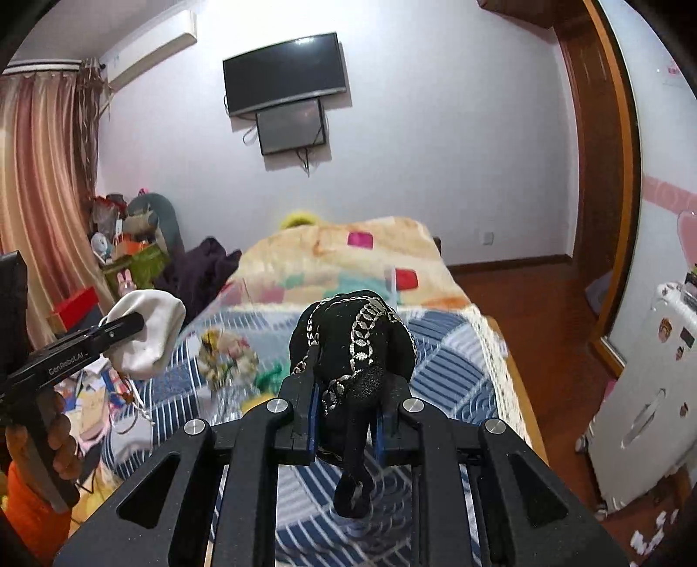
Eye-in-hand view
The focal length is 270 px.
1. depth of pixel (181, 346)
15.4 inches
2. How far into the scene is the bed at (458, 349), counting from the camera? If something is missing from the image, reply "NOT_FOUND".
11.5 inches
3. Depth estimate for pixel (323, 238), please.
35.4 inches
